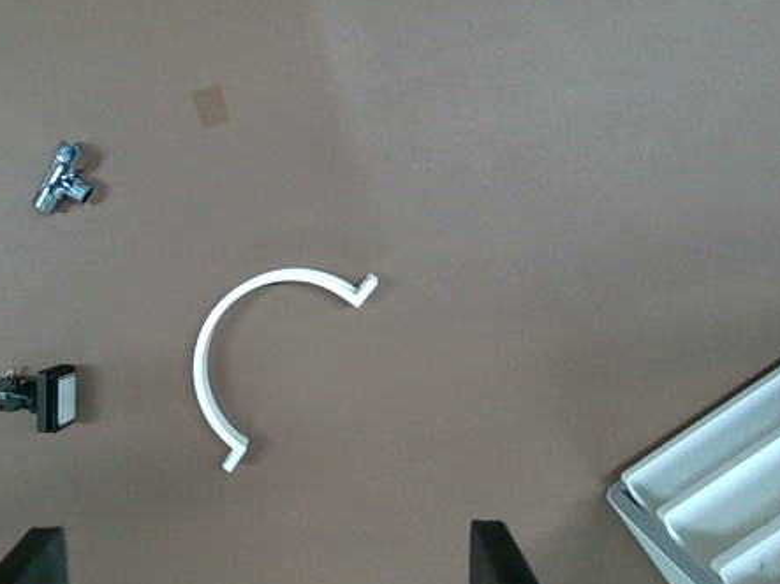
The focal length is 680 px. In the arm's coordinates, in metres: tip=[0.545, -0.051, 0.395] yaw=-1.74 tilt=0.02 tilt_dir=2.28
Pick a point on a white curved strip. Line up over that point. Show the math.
White curved strip: pixel (303, 277)
Where the gripper would land: (310, 304)
Gap right in the picture ≈ -0.005 m
Gap up in the picture ≈ 0.024 m
Picture right, in the arm's axes = (cos(yaw), sin(yaw)) = (cos(-1.74), sin(-1.74)) = (-0.168, -0.986)
Picture up, in the arm's axes = (-sin(yaw), cos(yaw)) = (0.986, -0.168)
Move = gap right * picture right + gap up * picture up = -0.005 * (-0.168, -0.986) + 0.024 * (0.986, -0.168) = (0.025, 0.001) m
Goal = tip + move = (0.545, -0.051) + (0.025, 0.001) = (0.570, -0.050) m
Length of the move = sqrt(0.025^2 + 0.001^2) = 0.025 m
Lined up before the move (within 0.02 m)? 0.025 >= 0.02, so no
